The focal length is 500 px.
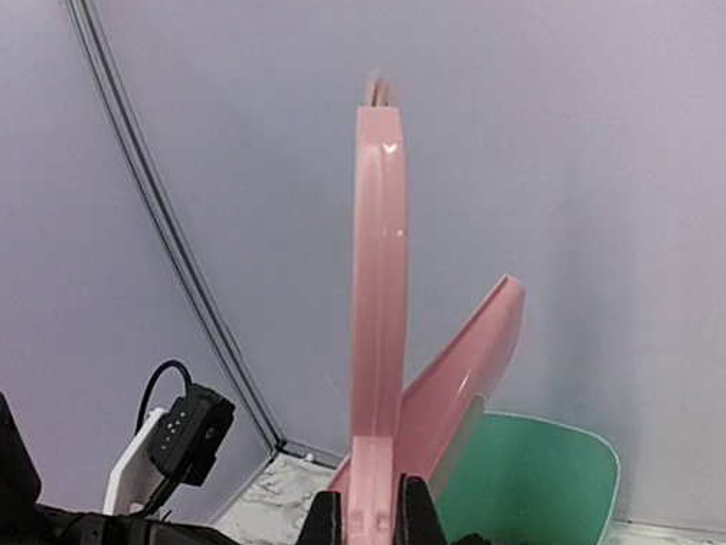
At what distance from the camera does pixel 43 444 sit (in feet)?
1.906

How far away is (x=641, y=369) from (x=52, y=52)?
0.870 m

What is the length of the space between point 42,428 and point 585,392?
70.6 centimetres

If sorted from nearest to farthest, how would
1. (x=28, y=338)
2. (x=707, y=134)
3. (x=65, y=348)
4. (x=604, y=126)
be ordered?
(x=707, y=134)
(x=604, y=126)
(x=28, y=338)
(x=65, y=348)

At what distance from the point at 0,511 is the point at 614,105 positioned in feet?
1.583

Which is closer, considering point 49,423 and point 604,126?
point 604,126

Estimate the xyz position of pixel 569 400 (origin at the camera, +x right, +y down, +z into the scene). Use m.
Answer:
(0.226, 0.139, 0.499)

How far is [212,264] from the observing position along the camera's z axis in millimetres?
758

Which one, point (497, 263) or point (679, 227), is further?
point (497, 263)

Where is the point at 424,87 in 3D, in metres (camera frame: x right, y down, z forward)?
(0.056, -0.166, 0.424)

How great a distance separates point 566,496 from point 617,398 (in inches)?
4.57

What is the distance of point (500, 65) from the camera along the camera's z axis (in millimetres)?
376

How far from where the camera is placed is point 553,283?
0.449 m

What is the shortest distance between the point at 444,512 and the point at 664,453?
0.839 feet

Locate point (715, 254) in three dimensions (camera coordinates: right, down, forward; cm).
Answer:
(29.5, -1.3, 34.4)

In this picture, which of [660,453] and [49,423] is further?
[49,423]

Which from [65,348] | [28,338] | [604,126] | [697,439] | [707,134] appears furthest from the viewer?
[65,348]

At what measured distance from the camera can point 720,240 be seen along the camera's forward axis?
1.102 ft

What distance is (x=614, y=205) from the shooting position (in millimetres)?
380

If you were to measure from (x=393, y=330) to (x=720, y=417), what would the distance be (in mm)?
497

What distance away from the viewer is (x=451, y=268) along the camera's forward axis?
0.509 m

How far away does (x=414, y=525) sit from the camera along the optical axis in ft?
0.252

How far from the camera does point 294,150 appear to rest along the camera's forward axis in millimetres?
548
